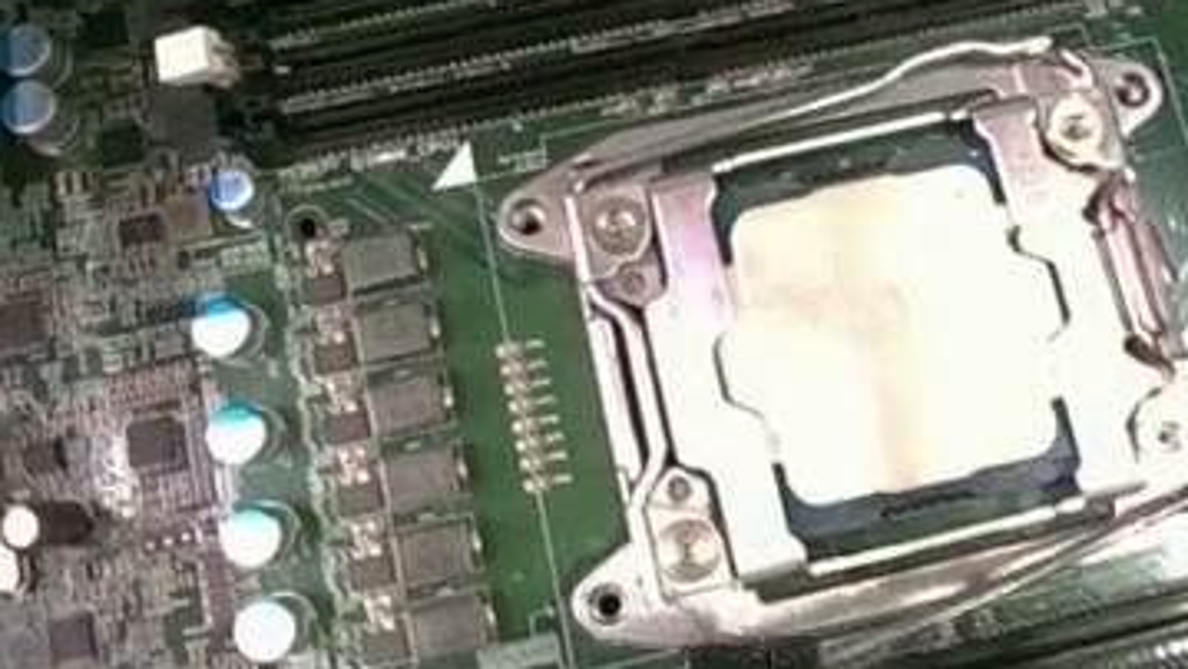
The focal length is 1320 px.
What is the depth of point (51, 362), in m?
0.188
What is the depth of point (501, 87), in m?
0.197
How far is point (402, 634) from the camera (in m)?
0.180
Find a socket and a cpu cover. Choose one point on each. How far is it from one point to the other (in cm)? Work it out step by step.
Socket: pixel (951, 71), depth ≈ 19.9 cm
Cpu cover: pixel (643, 392), depth ≈ 18.5 cm
Gap in the image plane ≈ 6.5 cm
Depth gap = 19.9 − 18.5 = 1.4 cm
Straight-line distance = √(gap in the image plane² + depth gap²) = √(6.5² + 1.4²) = 6.6 cm
